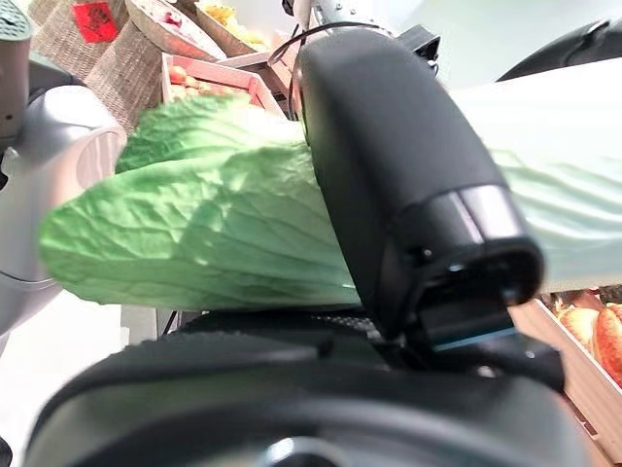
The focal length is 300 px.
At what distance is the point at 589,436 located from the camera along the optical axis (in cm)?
38.6

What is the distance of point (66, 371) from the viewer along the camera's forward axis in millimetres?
660

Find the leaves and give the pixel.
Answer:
[194, 233]

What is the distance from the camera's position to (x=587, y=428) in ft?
1.274
